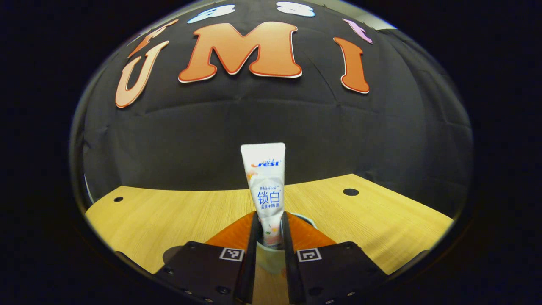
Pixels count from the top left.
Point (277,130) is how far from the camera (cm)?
42.7cm
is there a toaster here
no
